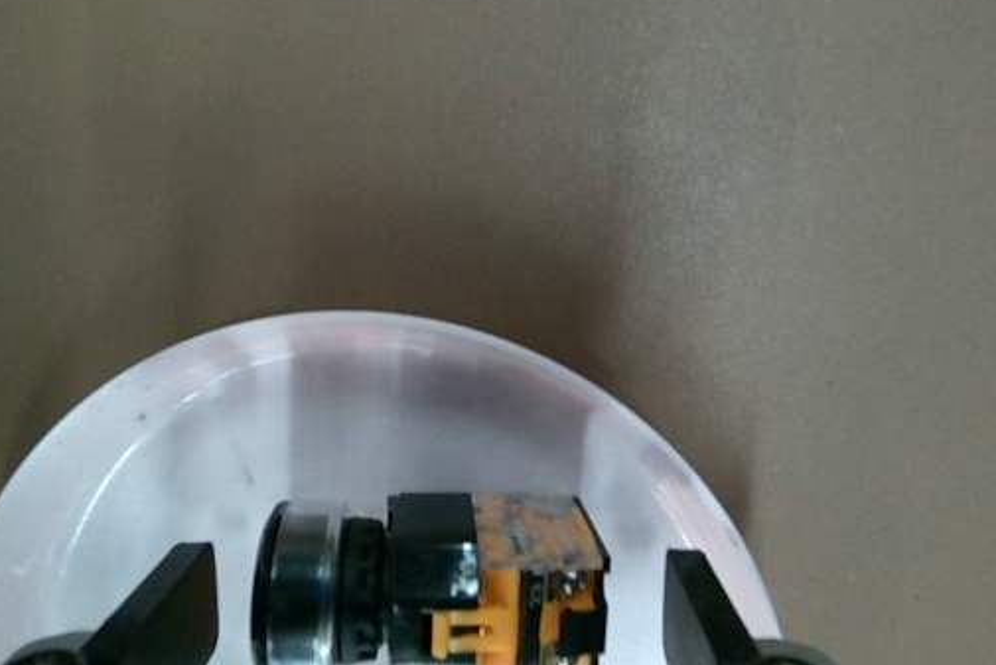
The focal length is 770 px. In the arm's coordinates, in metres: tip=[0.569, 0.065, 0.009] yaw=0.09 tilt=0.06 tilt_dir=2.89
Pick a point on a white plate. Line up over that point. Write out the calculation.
White plate: at (355, 409)
Where the gripper would land: (447, 567)
Error right in the picture ≈ -0.021 m
Error up in the picture ≈ 0.032 m
Picture right, in the arm's axes = (cos(yaw), sin(yaw)) = (cos(0.09), sin(0.09)) = (0.996, 0.090)
Picture up, in the arm's axes = (-sin(yaw), cos(yaw)) = (-0.090, 0.996)
Move = error right × picture right + error up × picture up = -0.021 × (0.996, 0.090) + 0.032 × (-0.090, 0.996) = (-0.024, 0.030) m
Target = tip + move = (0.569, 0.065) + (-0.024, 0.030) = (0.545, 0.095) m
Length of the move = √((-0.024)² + 0.030²) = 0.038 m
Lined up already (within 0.02 m)? 0.038 ≥ 0.02, so no
